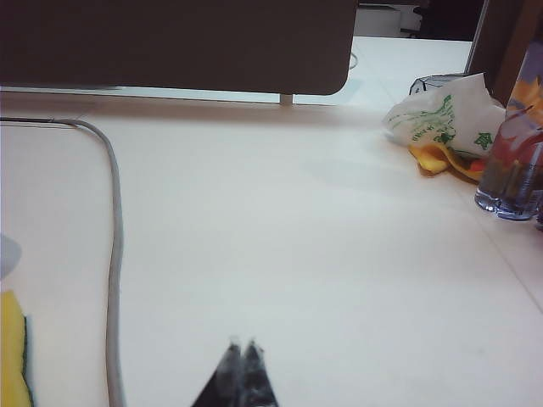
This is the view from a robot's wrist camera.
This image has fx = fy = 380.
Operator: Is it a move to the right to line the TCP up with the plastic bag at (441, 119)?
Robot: Yes.
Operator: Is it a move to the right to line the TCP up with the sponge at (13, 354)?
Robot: No.
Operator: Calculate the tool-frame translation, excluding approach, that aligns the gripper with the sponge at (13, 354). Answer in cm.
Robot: 14.0cm left / 10.4cm down.
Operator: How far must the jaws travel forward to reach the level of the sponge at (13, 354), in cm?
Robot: 7.4cm.
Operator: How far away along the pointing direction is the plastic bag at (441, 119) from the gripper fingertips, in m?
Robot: 0.388m.
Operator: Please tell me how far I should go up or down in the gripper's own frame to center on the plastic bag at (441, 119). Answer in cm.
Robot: 7.5cm down.
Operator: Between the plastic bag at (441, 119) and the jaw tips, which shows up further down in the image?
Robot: The jaw tips.
